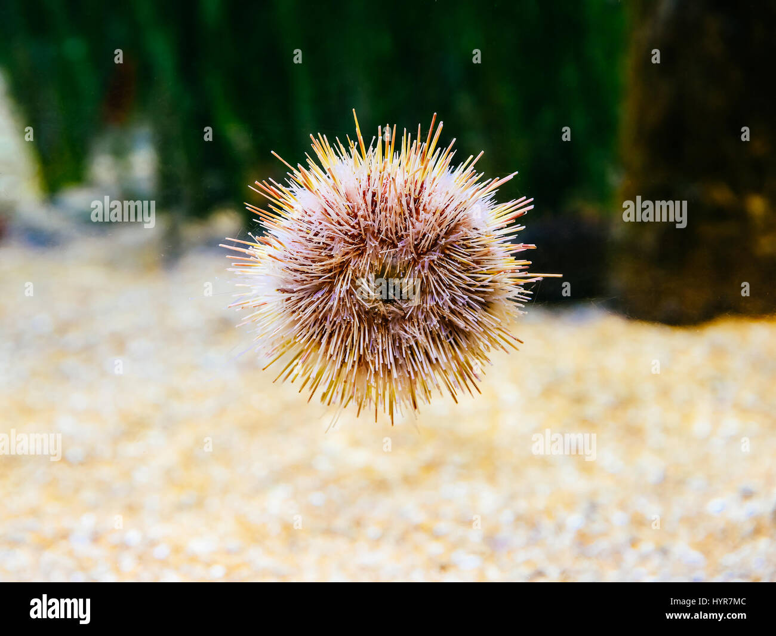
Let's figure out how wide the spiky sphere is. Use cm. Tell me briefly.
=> Around 7.3 centimeters across.
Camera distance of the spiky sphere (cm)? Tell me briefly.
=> 17.4 centimeters.
